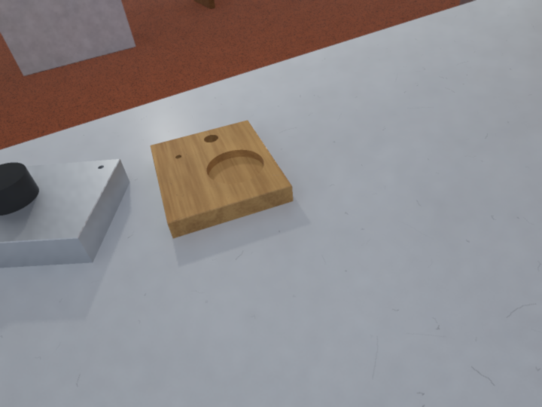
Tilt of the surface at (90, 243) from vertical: 0 degrees
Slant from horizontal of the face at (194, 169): 0 degrees
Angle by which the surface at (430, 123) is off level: 0 degrees
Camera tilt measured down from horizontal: 41 degrees
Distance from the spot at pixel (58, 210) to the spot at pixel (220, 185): 4 in
